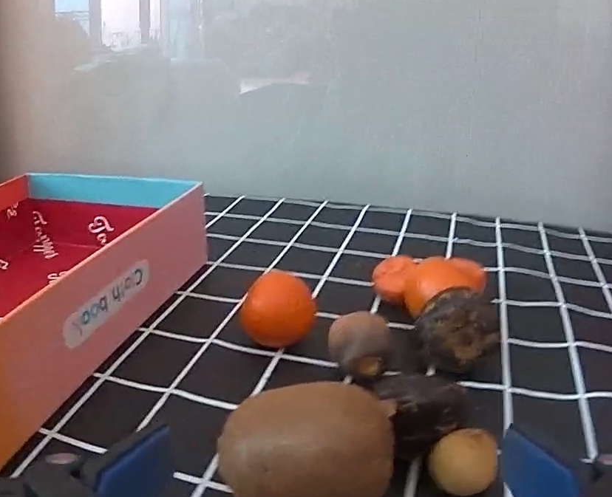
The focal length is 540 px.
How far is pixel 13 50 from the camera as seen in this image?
594mm

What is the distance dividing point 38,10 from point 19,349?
0.53 meters

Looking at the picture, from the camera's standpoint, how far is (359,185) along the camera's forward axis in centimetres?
54.1

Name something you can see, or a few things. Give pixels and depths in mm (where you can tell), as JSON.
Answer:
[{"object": "kiwi", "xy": [307, 450], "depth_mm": 165}, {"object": "box", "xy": [6, 314]}]

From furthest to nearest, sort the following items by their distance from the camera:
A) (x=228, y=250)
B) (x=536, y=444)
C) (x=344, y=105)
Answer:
(x=344, y=105) > (x=228, y=250) > (x=536, y=444)

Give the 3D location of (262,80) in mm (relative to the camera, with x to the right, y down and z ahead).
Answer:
(-44, -168, 532)

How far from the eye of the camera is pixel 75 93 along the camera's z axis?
59.2 centimetres

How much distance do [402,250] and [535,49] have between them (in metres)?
0.23

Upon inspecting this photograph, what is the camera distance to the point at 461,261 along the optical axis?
1.089 ft

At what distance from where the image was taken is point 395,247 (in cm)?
41.4

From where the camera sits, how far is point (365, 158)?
0.53 metres

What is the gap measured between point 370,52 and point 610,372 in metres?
0.36

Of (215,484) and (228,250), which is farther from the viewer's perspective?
(228,250)

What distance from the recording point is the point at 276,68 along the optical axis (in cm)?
52.4

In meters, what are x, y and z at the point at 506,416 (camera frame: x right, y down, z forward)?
(0.091, 0.076, 0.231)

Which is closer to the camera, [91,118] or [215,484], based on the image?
[215,484]

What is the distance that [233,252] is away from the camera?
1.331ft

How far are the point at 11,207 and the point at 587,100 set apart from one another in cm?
50.4
